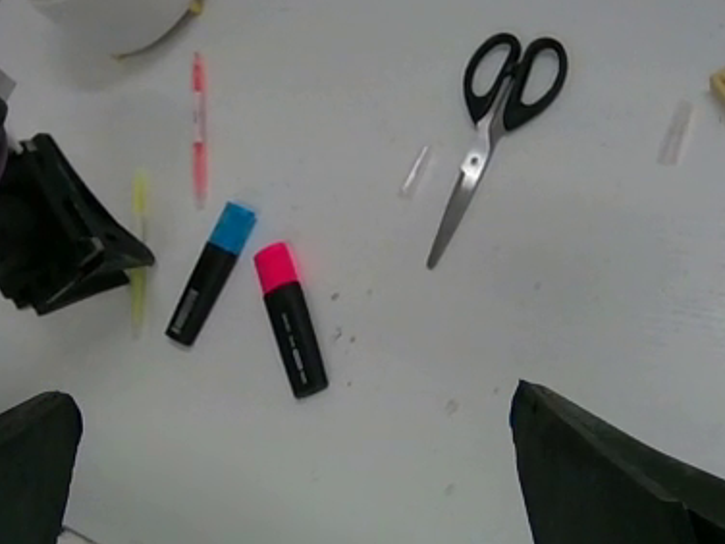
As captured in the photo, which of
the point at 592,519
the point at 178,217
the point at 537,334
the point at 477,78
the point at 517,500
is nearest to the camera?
the point at 592,519

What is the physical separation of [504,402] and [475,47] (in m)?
0.236

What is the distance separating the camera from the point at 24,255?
17.98 inches

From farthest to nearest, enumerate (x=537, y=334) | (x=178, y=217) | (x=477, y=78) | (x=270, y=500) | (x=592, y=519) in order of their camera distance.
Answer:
1. (x=178, y=217)
2. (x=477, y=78)
3. (x=270, y=500)
4. (x=537, y=334)
5. (x=592, y=519)

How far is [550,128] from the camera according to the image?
0.464m

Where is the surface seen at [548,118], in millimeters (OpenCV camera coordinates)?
(111, -91, 467)

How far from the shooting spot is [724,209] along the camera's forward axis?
1.328ft

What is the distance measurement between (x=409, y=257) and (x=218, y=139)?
0.655 feet

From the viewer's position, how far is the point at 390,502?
0.427m

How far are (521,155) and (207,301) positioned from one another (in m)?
0.229

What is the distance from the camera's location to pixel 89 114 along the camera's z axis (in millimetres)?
668

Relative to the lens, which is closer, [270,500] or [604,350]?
[604,350]

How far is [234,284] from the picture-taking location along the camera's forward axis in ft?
1.739

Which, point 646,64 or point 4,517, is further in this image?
point 646,64

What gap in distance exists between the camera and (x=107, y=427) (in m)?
0.537

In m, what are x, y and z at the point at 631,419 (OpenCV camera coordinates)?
(0.135, 0.075, 0.388)

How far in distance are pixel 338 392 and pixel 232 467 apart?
87 mm

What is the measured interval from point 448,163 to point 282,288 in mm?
132

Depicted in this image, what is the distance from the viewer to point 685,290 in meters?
0.398

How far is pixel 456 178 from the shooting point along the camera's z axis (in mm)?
481

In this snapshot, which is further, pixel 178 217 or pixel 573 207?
pixel 178 217

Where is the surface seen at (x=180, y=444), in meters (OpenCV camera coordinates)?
(-0.123, 0.116, 0.504)
